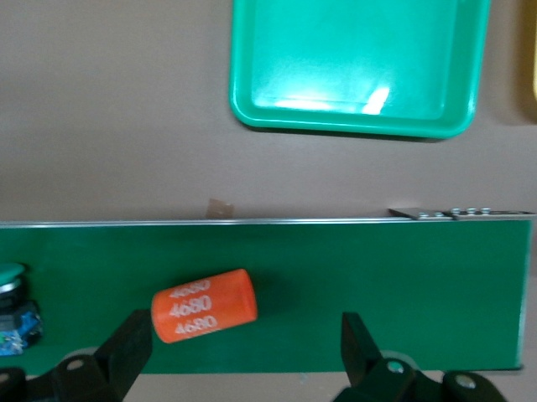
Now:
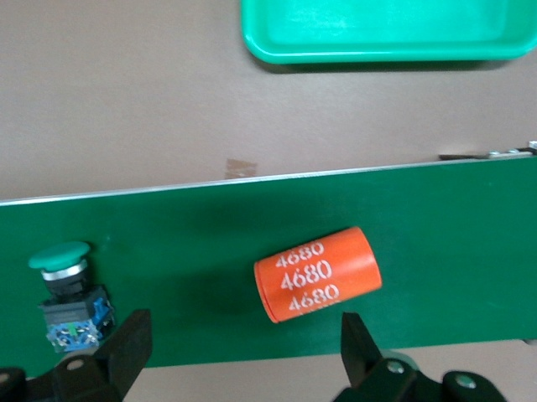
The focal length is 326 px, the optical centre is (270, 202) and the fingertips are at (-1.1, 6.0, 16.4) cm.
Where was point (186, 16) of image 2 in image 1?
[185, 79]
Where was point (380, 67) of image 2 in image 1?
[343, 134]
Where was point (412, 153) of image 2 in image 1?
[365, 205]
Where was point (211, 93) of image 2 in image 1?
[199, 143]
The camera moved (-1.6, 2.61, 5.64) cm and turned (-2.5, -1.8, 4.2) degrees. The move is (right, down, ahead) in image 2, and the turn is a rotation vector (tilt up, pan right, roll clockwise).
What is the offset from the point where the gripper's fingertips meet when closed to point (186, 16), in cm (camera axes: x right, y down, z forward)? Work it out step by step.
In image 1: (185, 79)
Lens distortion: small
With the camera's turn undone = (185, 79) rotated by (2.5, 1.8, -4.2) degrees = (185, 70)
Parallax in y = 70 − 16 = 54 px
Pixels from centre = 70 − 202 = -132 px
Depth = (focal length × move down − pixels from centre × move ahead) ÷ parallax = (326 × 2.61 − (-132) × 5.64) ÷ 54 = (850.86 − (-744.48)) ÷ 54 = 1595.34 ÷ 54 = 29.5 cm
Right of the camera ≈ -7.7 cm
Down from the camera ≈ -17.0 cm
From the fingertips = (right, down, depth) − fingertips = (-7.7, -17.0, 29.5) − (-1.1, 6.0, 16.4) = (-6.6, -23.0, 13.1) cm
If I closed now, would that point be between the fingertips? no
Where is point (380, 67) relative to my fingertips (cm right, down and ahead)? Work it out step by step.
In image 1: (343, 134)
Lens distortion: small
With the camera's turn undone = (343, 134) rotated by (2.5, 1.8, -4.2) degrees = (349, 113)
Parallax in y = 113 − 67 = 46 px
Pixels from centre = 113 − 202 = -89 px
Depth = (focal length × move down − pixels from centre × move ahead) ÷ parallax = (326 × 2.61 − (-89) × 5.64) ÷ 46 = (850.86 − (-501.96)) ÷ 46 = 1352.82 ÷ 46 = 29.4 cm
Right of the camera ≈ 10.0 cm
Down from the camera ≈ -12.3 cm
From the fingertips = (right, down, depth) − fingertips = (10.0, -12.3, 29.4) − (-1.1, 6.0, 16.4) = (11.1, -18.3, 13.0) cm
If I closed now, would that point be between the fingertips? no
